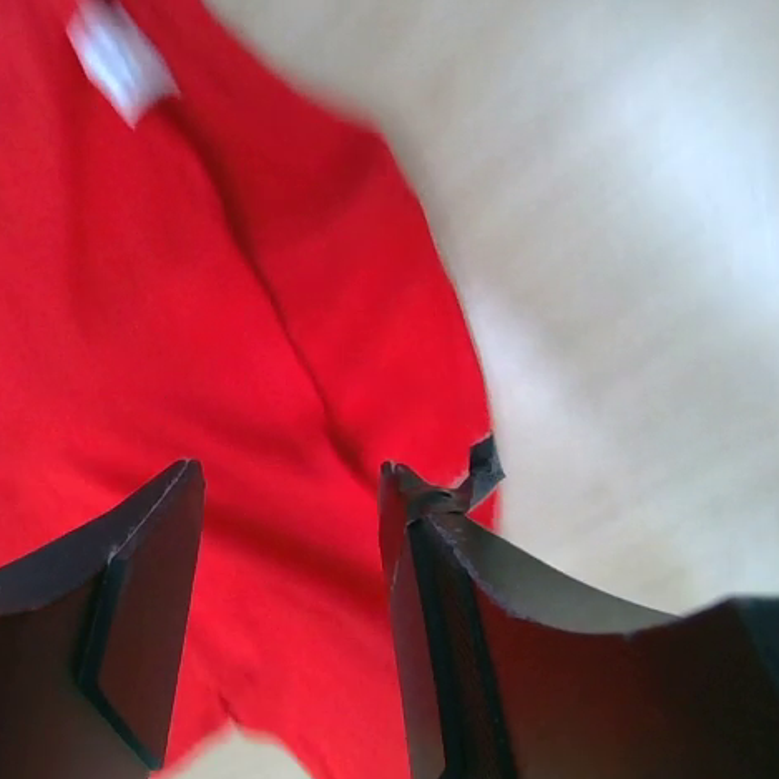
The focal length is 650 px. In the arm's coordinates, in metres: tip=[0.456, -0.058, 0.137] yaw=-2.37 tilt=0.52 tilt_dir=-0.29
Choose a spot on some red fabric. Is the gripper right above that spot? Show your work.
Red fabric: pixel (210, 283)
Spot straight below the gripper: (374, 323)
Error right in the picture ≈ -0.066 m
Error up in the picture ≈ 0.013 m
Picture right, in the arm's axes = (cos(yaw), sin(yaw)) = (cos(-2.37), sin(-2.37)) = (-0.717, -0.697)
Picture up, in the arm's axes = (-sin(yaw), cos(yaw)) = (0.697, -0.717)
Move = error right * picture right + error up * picture up = -0.066 * (-0.717, -0.697) + 0.013 * (0.697, -0.717) = (0.056, 0.037) m
Target = tip + move = (0.456, -0.058) + (0.056, 0.037) = (0.512, -0.021) m
Distance to move = sqrt(0.056^2 + 0.037^2) = 0.067 m
Lined up (within 0.02 m)? 0.067 >= 0.02, so no
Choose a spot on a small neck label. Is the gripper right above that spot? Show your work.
Small neck label: pixel (122, 62)
Spot straight below the gripper: (374, 323)
Error right in the picture ≈ -0.092 m
Error up in the picture ≈ 0.091 m
Picture right, in the arm's axes = (cos(yaw), sin(yaw)) = (cos(-2.37), sin(-2.37)) = (-0.717, -0.697)
Picture up, in the arm's axes = (-sin(yaw), cos(yaw)) = (0.697, -0.717)
Move = error right * picture right + error up * picture up = -0.092 * (-0.717, -0.697) + 0.091 * (0.697, -0.717) = (0.129, -0.001) m
Target = tip + move = (0.456, -0.058) + (0.129, -0.001) = (0.585, -0.059) m
Distance to move = sqrt(0.129^2 + (-0.001)^2) = 0.129 m
Lined up (within 0.02 m)? 0.129 >= 0.02, so no
